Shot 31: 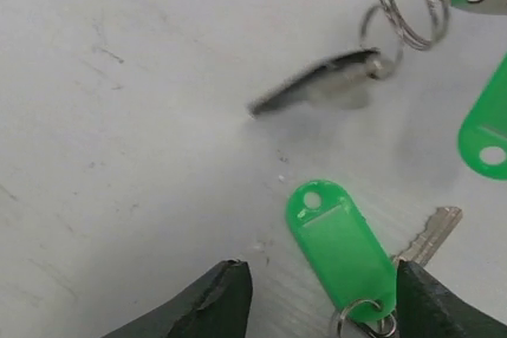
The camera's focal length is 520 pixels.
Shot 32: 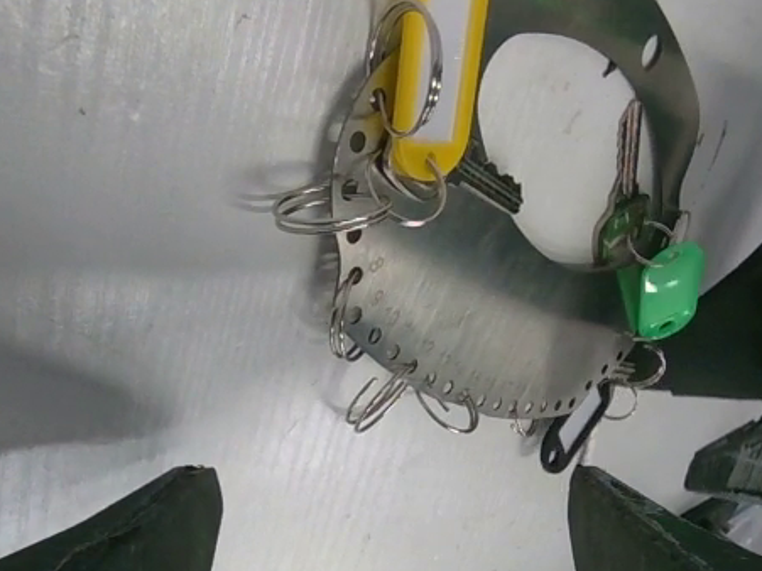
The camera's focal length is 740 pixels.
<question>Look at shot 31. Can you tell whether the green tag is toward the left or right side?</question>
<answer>right</answer>
